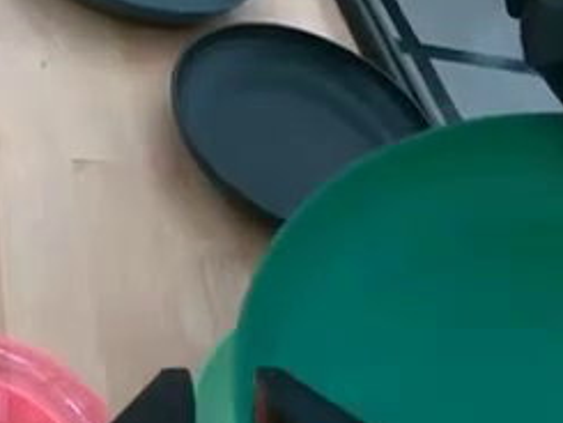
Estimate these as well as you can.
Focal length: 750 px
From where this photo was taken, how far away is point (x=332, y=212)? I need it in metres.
0.325 metres

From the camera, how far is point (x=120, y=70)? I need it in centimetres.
49.4 centimetres

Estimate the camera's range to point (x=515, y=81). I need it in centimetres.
263.5 centimetres

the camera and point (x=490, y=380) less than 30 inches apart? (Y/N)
Y

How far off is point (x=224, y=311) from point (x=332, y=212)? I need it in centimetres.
10.7 centimetres

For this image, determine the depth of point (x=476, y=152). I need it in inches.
13.8 inches

